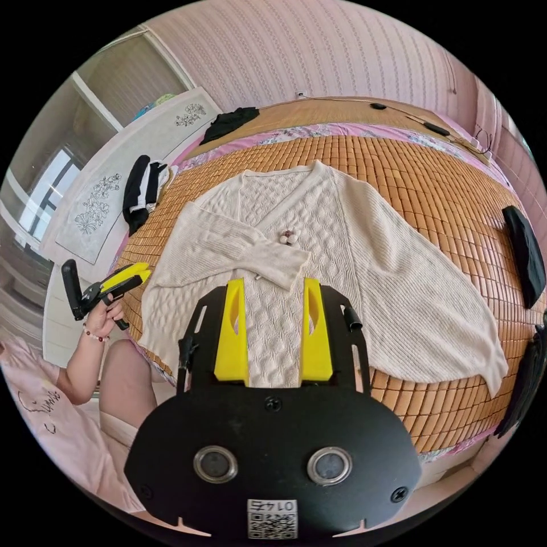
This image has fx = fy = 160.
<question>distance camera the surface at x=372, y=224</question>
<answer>roughly 27 cm</answer>
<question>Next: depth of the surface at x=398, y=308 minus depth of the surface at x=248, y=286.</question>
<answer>roughly -9 cm</answer>
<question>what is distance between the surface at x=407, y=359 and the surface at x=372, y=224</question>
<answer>roughly 25 cm</answer>
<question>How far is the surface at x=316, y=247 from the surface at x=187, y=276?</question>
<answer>roughly 32 cm</answer>
